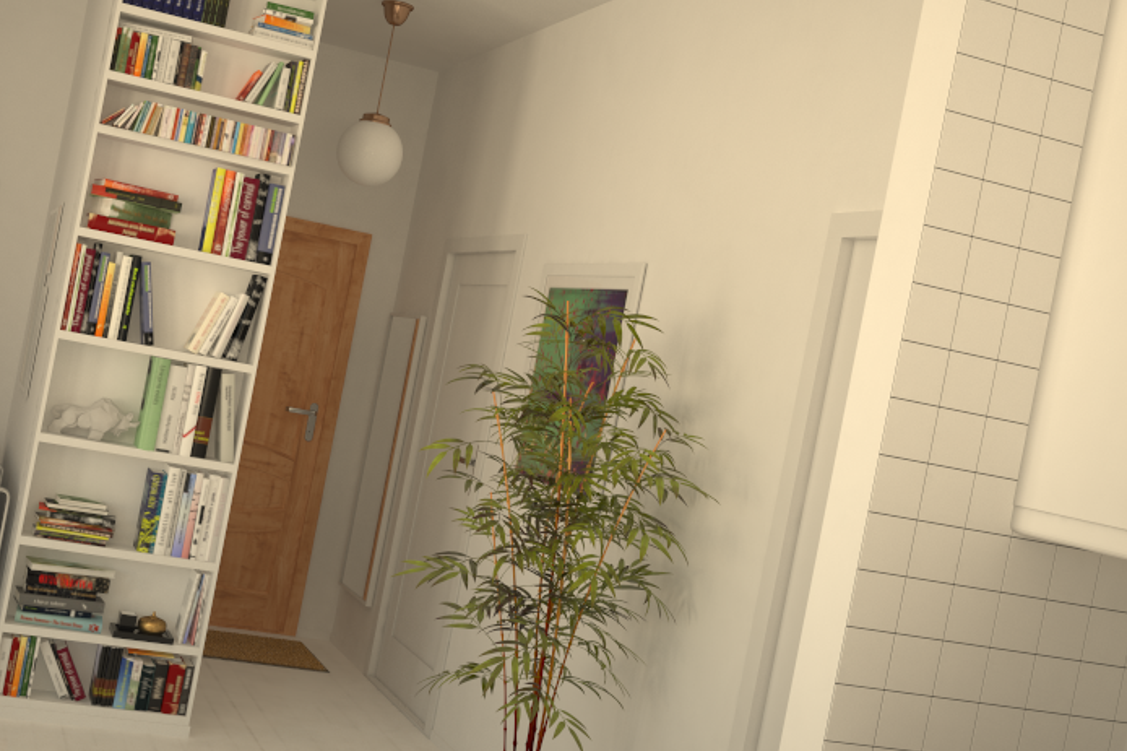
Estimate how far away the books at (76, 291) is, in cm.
501.8
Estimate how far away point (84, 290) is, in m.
5.001
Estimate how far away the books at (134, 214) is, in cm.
505.5
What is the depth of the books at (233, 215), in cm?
515.1
